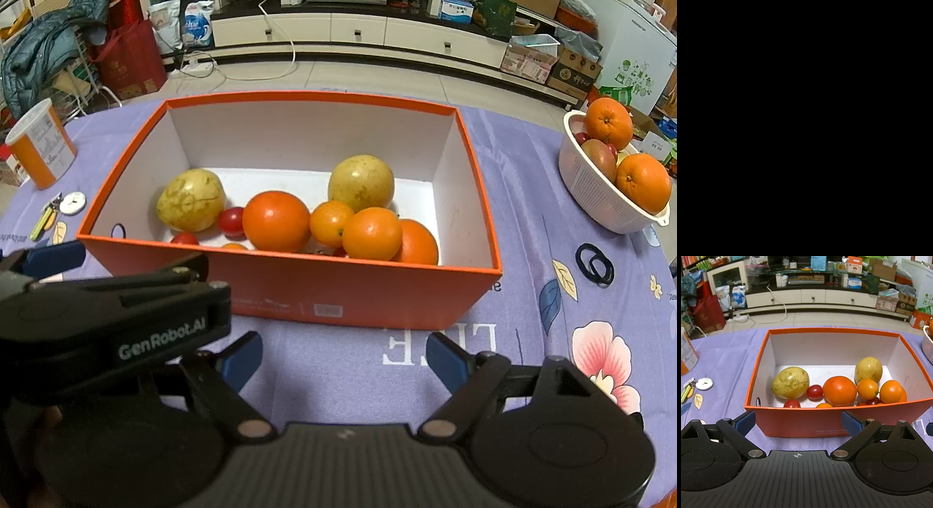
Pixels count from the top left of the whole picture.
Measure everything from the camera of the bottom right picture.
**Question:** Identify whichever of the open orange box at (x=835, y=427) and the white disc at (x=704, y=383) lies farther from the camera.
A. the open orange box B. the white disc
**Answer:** B

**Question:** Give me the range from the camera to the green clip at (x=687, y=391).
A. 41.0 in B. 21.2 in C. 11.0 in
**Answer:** C

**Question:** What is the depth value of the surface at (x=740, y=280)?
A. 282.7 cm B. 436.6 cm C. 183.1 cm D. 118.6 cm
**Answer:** D

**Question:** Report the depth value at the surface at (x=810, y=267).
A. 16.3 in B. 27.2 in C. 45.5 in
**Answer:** C

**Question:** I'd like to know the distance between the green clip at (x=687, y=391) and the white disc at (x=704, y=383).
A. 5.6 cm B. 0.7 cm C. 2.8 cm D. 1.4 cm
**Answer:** A

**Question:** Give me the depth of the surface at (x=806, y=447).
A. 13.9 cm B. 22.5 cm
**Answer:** B

